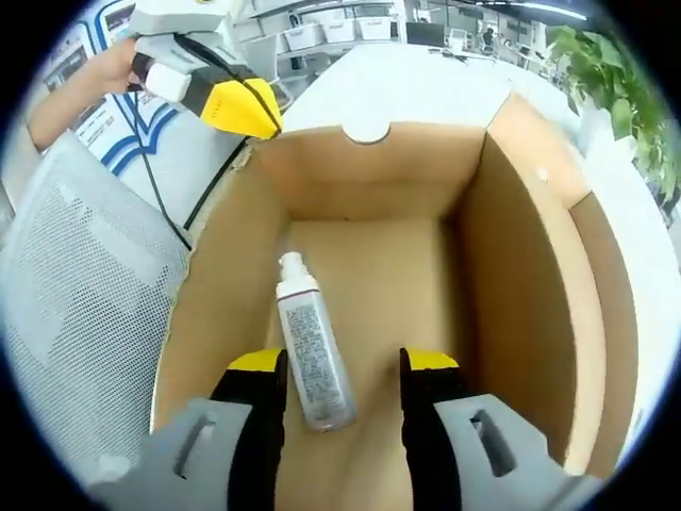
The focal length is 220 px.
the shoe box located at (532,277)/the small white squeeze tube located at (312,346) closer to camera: the shoe box
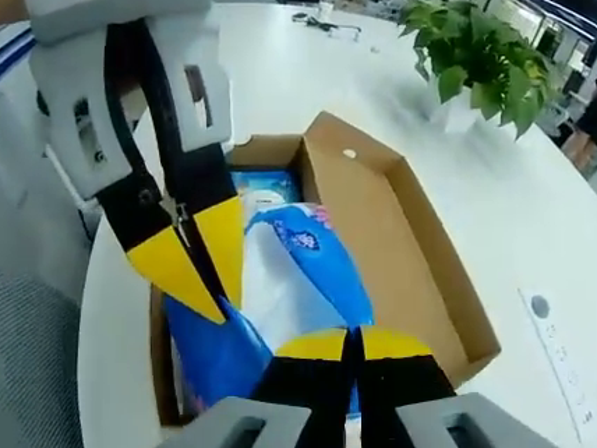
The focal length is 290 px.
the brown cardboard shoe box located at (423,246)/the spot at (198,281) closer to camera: the spot at (198,281)
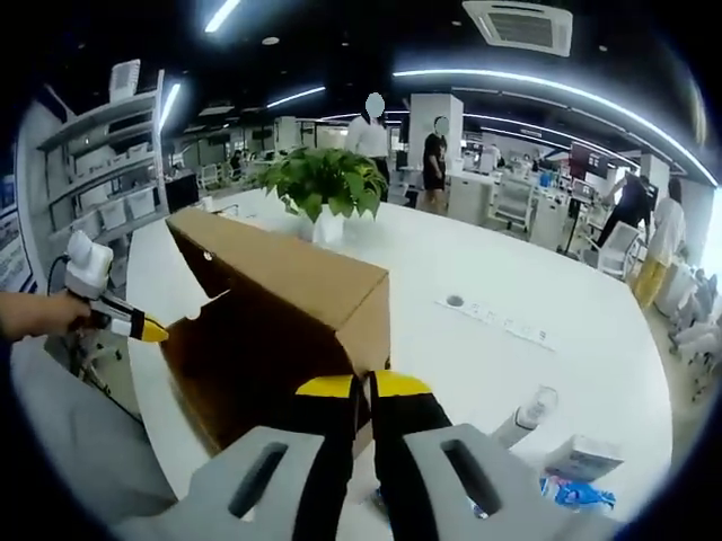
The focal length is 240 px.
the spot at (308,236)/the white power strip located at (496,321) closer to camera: the white power strip located at (496,321)
